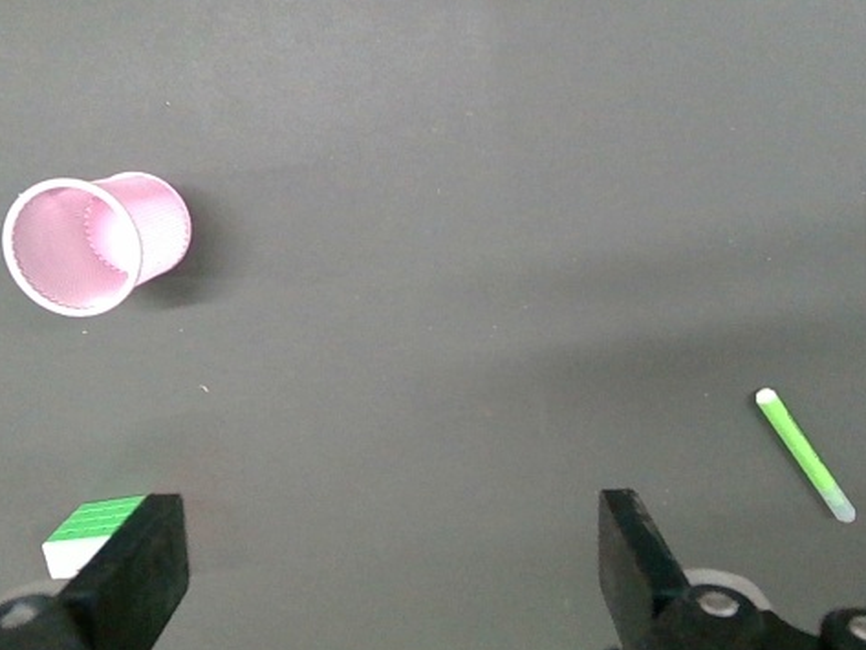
<question>Give the straight-line distance between the pink cup and the tool tip.
a. 13.7 cm
b. 24.0 cm
c. 42.0 cm</question>
<answer>c. 42.0 cm</answer>
